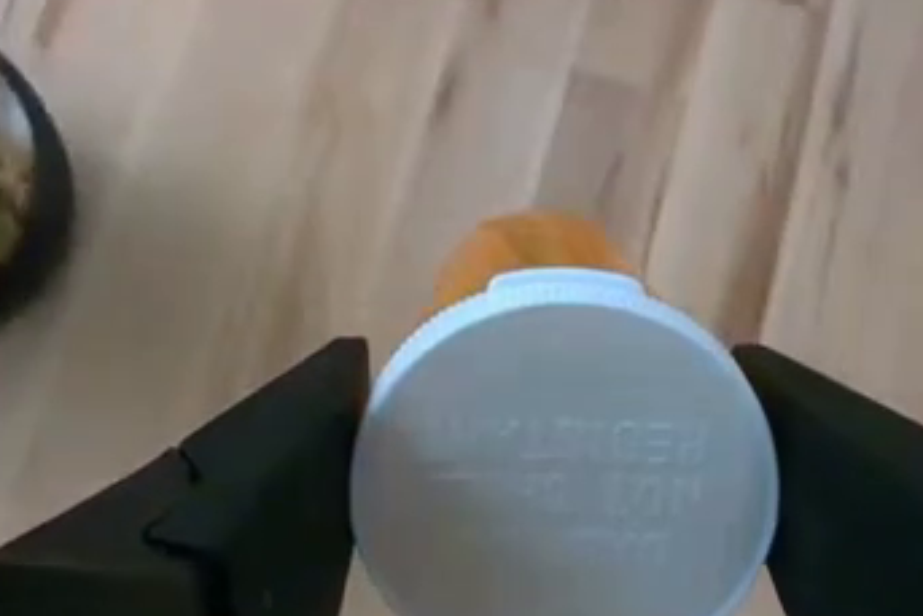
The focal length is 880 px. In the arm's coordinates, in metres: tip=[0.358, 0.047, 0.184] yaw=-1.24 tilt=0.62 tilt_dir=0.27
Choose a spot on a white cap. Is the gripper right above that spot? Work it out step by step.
White cap: at (569, 490)
Where the gripper would land: (562, 390)
Offset right in the picture ≈ -0.002 m
Offset up in the picture ≈ -0.012 m
Picture right, in the arm's axes = (cos(yaw), sin(yaw)) = (cos(-1.24), sin(-1.24)) = (0.325, -0.946)
Picture up, in the arm's axes = (-sin(yaw), cos(yaw)) = (0.946, 0.325)
Move = offset right × picture right + offset up × picture up = -0.002 × (0.325, -0.946) + (-0.012) × (0.946, 0.325) = (-0.012, -0.002) m
Goal = tip + move = (0.358, 0.047) + (-0.012, -0.002) = (0.346, 0.045) m
Distance to move = √((-0.012)² + (-0.002)²) = 0.012 m
Lined up (within 0.02 m)? 0.012 < 0.02, so yes
